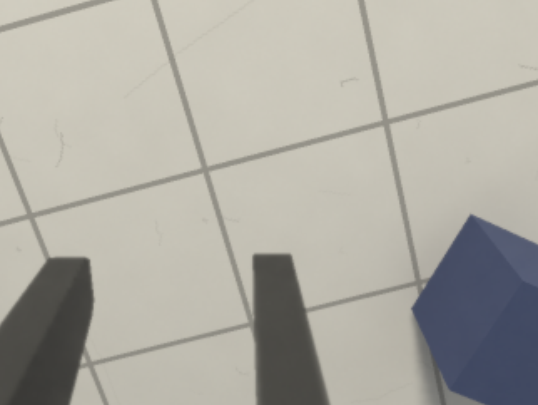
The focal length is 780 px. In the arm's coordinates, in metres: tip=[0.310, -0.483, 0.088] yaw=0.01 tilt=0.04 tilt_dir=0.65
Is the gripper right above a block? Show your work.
Block: at (513, 323)
Where the gripper would land: (191, 92)
Offset right in the picture ≈ 0.075 m
Offset up in the picture ≈ -0.048 m
Picture right, in the arm's axes = (cos(yaw), sin(yaw)) = (cos(0.01), sin(0.01)) = (1.000, 0.010)
Picture up, in the arm's axes = (-sin(yaw), cos(yaw)) = (-0.010, 1.000)
Move = offset right × picture right + offset up × picture up = 0.075 × (1.000, 0.010) + (-0.048) × (-0.010, 1.000) = (0.075, -0.047) m
New position = tip + move = (0.310, -0.483) + (0.075, -0.047) = (0.385, -0.530) m
Distance to move = √(0.075² + (-0.047)²) = 0.089 m
Lined up (within 0.02 m)? 0.089 ≥ 0.02, so no
